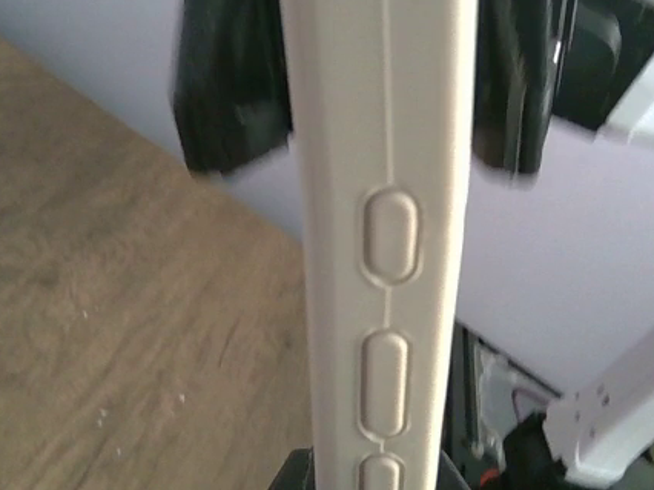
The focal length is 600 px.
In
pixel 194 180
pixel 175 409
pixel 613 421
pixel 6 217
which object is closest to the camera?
pixel 613 421

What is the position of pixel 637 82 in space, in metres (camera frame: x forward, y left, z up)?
(0.243, -0.129, 0.067)

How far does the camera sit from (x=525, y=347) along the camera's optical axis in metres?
0.83

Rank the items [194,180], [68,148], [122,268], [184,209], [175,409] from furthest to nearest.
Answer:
1. [194,180]
2. [184,209]
3. [68,148]
4. [122,268]
5. [175,409]

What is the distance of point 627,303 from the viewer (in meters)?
0.77

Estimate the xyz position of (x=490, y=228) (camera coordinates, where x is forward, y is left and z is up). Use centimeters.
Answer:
(74.6, -20.6, 2.1)

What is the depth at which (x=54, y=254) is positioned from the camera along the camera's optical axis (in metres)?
0.51

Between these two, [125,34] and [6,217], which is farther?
[125,34]

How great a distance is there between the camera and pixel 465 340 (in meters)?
0.80

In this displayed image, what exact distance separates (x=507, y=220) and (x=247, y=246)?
0.32 m

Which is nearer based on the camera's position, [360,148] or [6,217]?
[360,148]

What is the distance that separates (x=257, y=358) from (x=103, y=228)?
183 mm

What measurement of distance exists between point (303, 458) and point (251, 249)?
23.13 inches

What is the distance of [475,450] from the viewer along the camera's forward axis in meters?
0.65

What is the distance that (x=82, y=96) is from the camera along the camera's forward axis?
2.209 feet

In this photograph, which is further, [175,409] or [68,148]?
[68,148]

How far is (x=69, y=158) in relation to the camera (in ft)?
1.94

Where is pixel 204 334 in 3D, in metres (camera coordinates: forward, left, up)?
(0.541, 0.108, -0.080)

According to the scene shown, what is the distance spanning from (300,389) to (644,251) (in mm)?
471

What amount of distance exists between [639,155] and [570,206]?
9.5cm

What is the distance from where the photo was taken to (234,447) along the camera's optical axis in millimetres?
476

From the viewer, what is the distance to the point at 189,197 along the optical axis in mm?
662

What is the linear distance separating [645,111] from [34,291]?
432 millimetres
